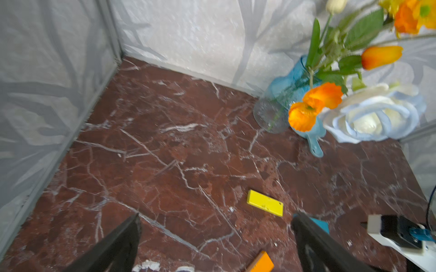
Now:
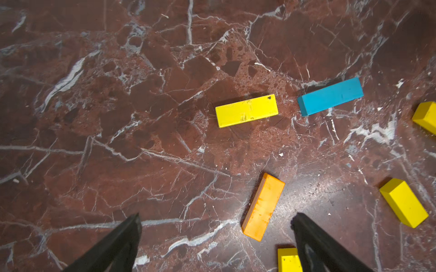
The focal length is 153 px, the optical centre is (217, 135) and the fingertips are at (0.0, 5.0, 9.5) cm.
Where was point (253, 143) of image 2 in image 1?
[262, 225]
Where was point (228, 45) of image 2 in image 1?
[266, 164]
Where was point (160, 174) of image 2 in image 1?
[201, 208]
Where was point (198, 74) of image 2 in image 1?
[246, 167]
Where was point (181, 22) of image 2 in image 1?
[249, 139]
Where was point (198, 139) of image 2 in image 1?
[232, 201]
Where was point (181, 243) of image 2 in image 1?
[187, 270]
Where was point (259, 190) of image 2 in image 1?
[256, 261]
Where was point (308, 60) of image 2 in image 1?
[303, 197]
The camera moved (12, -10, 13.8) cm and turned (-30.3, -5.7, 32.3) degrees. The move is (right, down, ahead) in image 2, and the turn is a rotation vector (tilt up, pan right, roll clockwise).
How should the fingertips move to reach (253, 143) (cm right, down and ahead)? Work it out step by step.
Match in image 1: (262, 225)
Lens distortion: small, but non-square pixels can throw off triangulation
Depth ≈ 23.6 cm
Right of the camera = (x − centre x) × depth / focal length = (253 − 217) × 23.6 / 153 = 5.6 cm
Down from the camera = (y − centre y) × depth / focal length = (143 − 135) × 23.6 / 153 = 1.2 cm
From the fingertips = (right, down, depth) − fingertips = (5.6, 1.2, 23.6) − (0.0, 5.0, 9.5) = (5.6, -3.8, 14.1) cm
Between the fingers? no
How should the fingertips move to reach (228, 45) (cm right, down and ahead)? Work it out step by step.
Match in image 1: (266, 164)
Lens distortion: small
With the camera's turn undone = (266, 164) rotated by (30.3, 5.7, -32.3) degrees = (273, 43)
Shift in x = 273 − 228 = 45 px
Pixels from centre = 273 − 217 = 56 px
Depth = (focal length × move right − pixels from centre × move ahead) / shift = (153 × 12 − 56 × 13.8) / 45 = (1836 − 772.8) / 45 = 1063.2 / 45 = 23.6 cm
Right of the camera ≈ 1.8 cm
Down from the camera ≈ -13.0 cm
From the fingertips = (right, down, depth) − fingertips = (1.8, -13.0, 23.6) − (0.0, 5.0, 9.5) = (1.8, -18.0, 14.1) cm
Between the fingers? no
